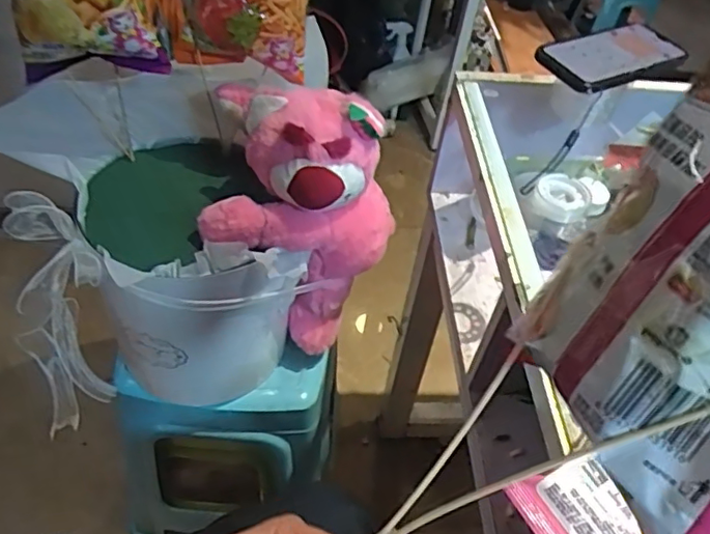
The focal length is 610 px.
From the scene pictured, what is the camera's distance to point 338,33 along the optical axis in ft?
5.075

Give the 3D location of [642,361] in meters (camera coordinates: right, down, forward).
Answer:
(0.095, 0.031, 0.202)

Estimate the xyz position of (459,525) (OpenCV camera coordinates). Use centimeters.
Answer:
(19.1, 47.1, 111.2)

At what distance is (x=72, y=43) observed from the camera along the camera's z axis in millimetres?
570

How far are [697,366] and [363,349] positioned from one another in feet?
3.790

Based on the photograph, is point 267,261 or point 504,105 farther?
point 504,105

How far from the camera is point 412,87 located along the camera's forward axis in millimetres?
1766

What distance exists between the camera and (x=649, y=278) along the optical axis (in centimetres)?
20.0

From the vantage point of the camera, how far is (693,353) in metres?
0.190

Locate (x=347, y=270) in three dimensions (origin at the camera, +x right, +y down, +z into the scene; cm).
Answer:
(-0.8, 0.4, 68.9)

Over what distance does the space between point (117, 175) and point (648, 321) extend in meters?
0.616

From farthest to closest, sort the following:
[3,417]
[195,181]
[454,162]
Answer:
[3,417]
[454,162]
[195,181]

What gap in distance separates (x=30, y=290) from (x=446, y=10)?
5.420 feet

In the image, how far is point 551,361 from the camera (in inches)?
9.33

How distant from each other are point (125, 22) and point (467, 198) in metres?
0.445

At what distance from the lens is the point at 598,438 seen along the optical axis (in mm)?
219

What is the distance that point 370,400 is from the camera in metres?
1.246

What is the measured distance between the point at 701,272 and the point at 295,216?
17.86 inches

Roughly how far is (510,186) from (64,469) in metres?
1.006

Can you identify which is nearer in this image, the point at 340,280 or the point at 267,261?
the point at 267,261

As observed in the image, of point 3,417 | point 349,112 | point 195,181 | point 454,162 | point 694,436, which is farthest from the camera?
point 3,417

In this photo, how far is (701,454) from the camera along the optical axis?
201 mm

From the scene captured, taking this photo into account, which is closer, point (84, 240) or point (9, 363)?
point (84, 240)
